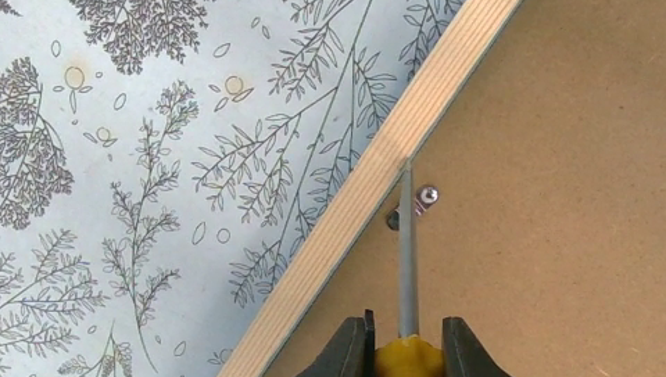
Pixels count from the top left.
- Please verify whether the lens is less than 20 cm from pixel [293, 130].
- No
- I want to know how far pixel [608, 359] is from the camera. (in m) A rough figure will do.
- Around 0.21 m
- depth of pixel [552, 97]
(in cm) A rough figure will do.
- Around 20 cm
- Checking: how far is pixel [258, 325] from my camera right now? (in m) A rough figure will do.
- Around 0.25 m
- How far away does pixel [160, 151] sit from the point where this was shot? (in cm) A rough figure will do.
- Around 27 cm
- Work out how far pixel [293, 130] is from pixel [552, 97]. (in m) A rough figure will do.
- Around 0.10 m
